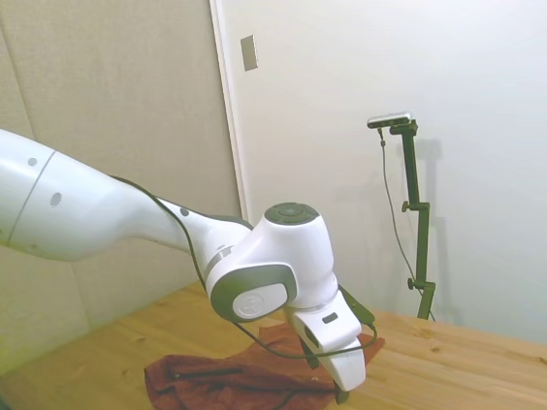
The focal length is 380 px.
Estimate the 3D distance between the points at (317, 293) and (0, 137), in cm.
38.8
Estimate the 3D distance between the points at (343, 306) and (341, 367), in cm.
7.9
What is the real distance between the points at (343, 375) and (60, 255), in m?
0.37
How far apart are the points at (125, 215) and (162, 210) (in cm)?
7.7
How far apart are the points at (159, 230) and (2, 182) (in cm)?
20.2
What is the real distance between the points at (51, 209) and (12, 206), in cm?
3.4
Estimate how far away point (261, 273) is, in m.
0.46
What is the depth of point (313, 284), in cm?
49.6
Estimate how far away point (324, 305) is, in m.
0.52
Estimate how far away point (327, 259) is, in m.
0.49
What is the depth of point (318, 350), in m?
0.56
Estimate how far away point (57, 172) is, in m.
0.36
